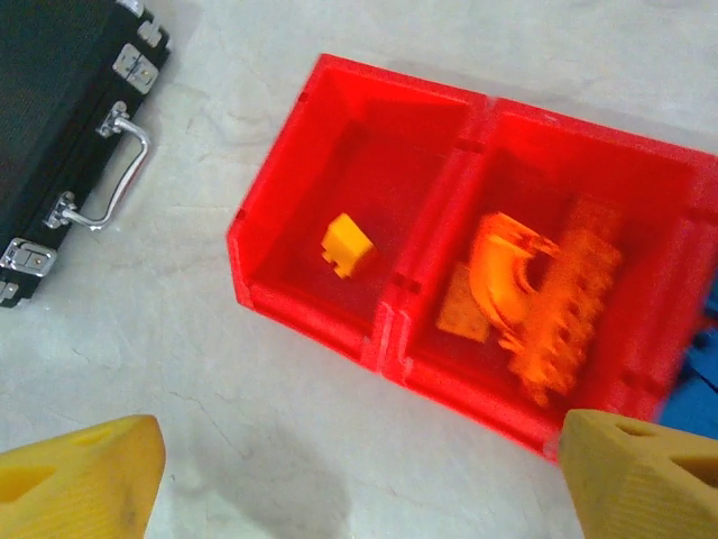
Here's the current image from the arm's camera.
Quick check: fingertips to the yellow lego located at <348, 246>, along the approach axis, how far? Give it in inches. 8.5 in
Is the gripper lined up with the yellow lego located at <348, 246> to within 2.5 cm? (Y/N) N
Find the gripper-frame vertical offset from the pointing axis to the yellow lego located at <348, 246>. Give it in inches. down 1.9 in
